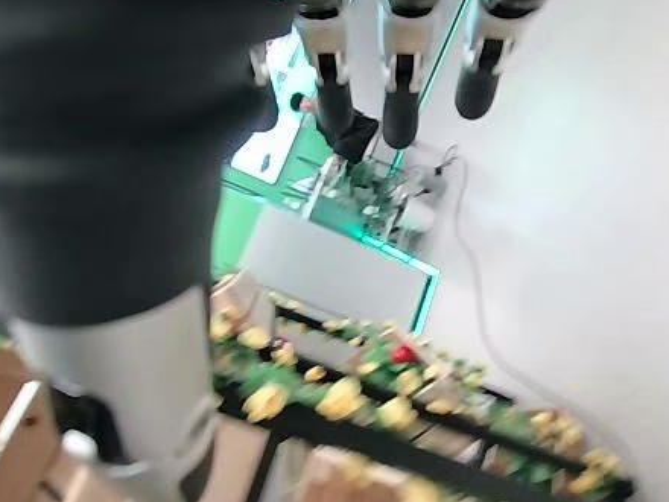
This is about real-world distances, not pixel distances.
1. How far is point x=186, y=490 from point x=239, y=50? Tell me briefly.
The distance of point x=186, y=490 from point x=239, y=50 is about 3 inches.
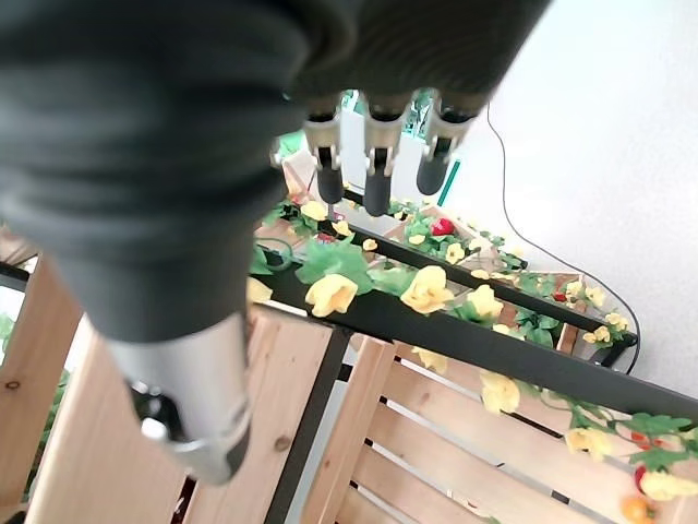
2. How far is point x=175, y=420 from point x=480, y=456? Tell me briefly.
The distance of point x=175, y=420 from point x=480, y=456 is about 21 inches.
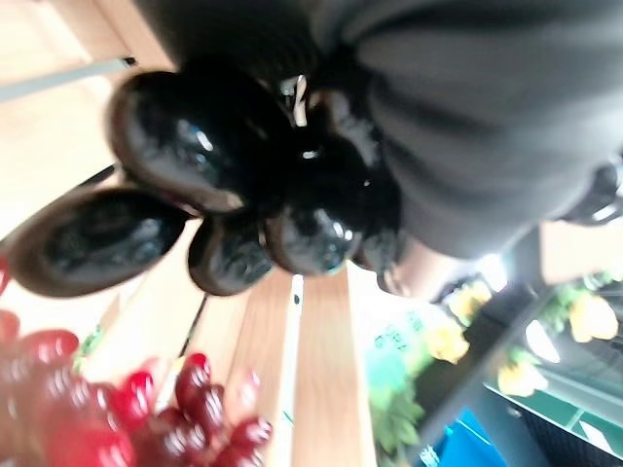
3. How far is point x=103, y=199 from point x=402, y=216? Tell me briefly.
The distance of point x=103, y=199 from point x=402, y=216 is about 3 inches.
